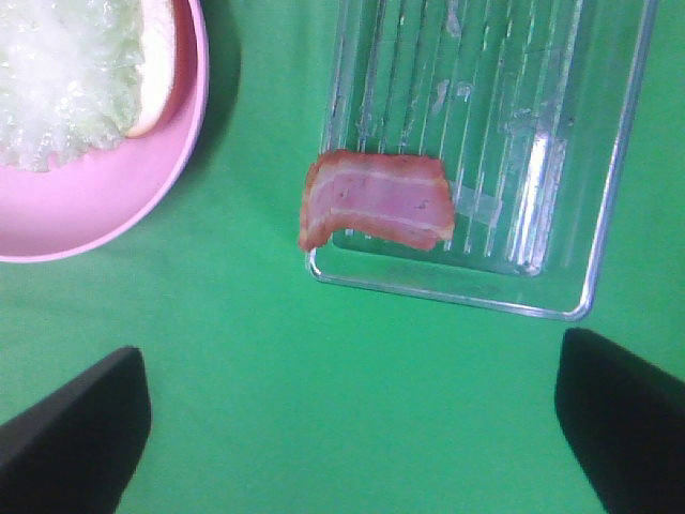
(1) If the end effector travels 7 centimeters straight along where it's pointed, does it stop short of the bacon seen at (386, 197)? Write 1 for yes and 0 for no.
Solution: 1
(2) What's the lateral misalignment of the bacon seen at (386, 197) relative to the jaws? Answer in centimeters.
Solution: Roughly 2.7 centimeters to the right.
